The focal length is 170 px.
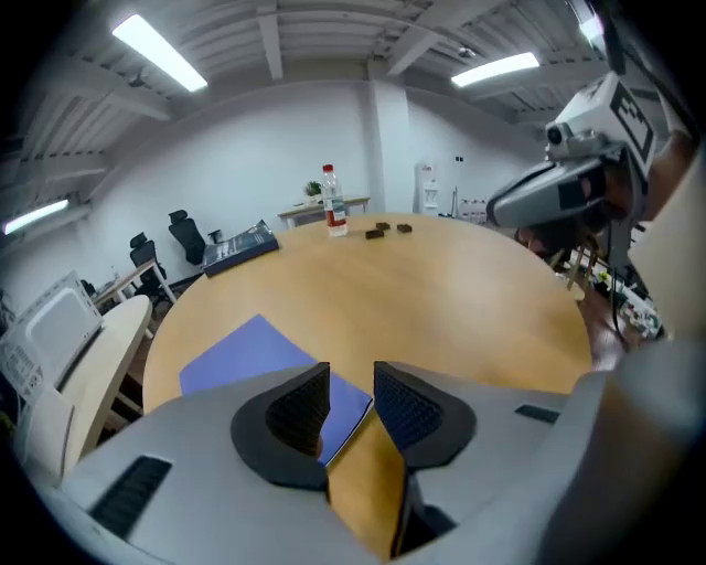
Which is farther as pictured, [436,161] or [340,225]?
[436,161]

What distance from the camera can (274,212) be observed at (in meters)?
2.355

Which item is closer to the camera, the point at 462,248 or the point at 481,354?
the point at 481,354

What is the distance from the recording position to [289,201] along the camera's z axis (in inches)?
92.24

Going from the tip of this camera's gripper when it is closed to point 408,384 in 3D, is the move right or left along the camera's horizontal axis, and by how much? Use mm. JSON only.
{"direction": "right", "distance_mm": 17}

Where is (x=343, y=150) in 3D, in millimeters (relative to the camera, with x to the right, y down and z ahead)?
(-174, -2037, 2166)

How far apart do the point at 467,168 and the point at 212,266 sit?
14.520 feet

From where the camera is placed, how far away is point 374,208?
9.080 feet

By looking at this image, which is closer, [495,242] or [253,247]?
[495,242]

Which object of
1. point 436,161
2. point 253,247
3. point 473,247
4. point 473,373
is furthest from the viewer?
point 436,161

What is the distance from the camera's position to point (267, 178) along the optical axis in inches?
81.44

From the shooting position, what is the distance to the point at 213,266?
0.420 m

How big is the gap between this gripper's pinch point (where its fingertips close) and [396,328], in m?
0.097

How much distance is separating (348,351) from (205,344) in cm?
22.6

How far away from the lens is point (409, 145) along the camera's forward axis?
7.125 ft

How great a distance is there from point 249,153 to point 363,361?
9.723ft

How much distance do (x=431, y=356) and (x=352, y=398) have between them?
0.090 metres

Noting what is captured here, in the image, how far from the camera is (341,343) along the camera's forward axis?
18.8 centimetres

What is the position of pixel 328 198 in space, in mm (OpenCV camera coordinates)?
(-82, -260, 475)

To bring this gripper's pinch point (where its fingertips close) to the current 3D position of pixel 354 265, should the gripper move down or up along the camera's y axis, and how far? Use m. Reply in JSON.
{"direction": "up", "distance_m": 0.091}

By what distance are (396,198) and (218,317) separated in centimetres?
291.5

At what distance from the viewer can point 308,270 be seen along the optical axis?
1.180 ft

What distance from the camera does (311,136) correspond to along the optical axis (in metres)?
1.929

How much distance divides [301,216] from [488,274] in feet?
8.858

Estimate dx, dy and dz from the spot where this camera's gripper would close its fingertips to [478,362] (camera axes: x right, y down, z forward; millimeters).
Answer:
(119, 29, 29)

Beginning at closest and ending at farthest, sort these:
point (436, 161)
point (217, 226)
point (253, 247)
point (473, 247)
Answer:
point (473, 247) < point (253, 247) < point (217, 226) < point (436, 161)

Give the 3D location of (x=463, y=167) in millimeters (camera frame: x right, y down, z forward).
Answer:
(2312, -2463, 2747)
